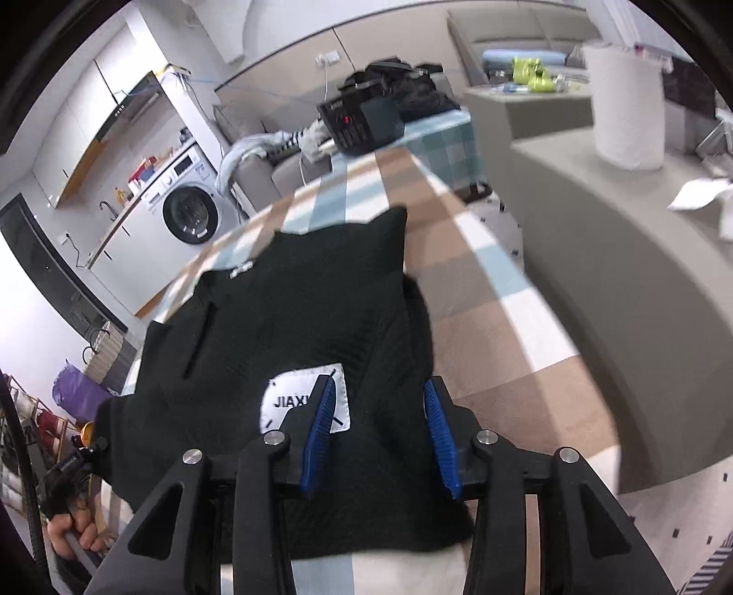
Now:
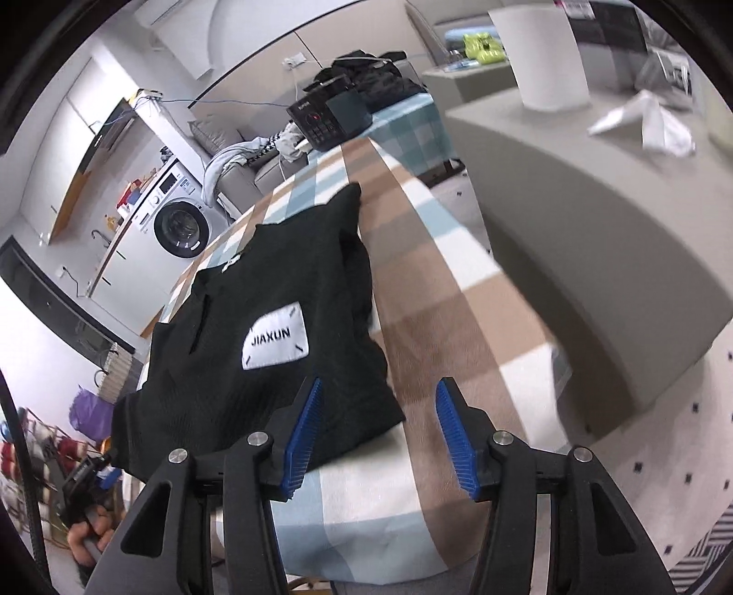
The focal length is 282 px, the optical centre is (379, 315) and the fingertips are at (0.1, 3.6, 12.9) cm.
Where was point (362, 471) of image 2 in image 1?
[406, 564]
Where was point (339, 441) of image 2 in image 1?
[385, 531]
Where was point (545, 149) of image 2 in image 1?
[625, 213]
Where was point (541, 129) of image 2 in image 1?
[621, 187]
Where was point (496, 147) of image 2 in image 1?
[565, 194]
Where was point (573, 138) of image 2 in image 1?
[650, 205]
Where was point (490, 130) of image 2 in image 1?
[565, 177]
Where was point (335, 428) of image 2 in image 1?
[382, 516]
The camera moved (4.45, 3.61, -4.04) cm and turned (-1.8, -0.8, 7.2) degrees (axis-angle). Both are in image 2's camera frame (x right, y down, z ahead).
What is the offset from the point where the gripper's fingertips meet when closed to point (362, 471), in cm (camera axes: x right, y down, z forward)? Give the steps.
Same point in image 1: (406, 564)
Lens distortion: too large to triangulate
Estimated depth ≈ 15.4 cm
Right of the camera ≈ -1.0 cm
Down from the camera ≈ 9.6 cm
From the fingertips = (right, down, depth) − fingertips = (-1.0, 9.6, 15.4) − (0.1, 3.6, 12.9) = (-1.1, 6.0, 2.5) cm
Would closing now pinch that exact spot? no
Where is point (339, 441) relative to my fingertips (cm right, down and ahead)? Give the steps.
Same point in image 1: (385, 531)
Lens distortion: too large to triangulate
Estimated depth ≈ 16.3 cm
Right of the camera ≈ -2.5 cm
Down from the camera ≈ 8.0 cm
From the fingertips = (right, down, depth) − fingertips = (-2.5, 8.0, 16.3) − (0.1, 3.6, 12.9) = (-2.6, 4.4, 3.4) cm
Would closing now pinch that exact spot? no
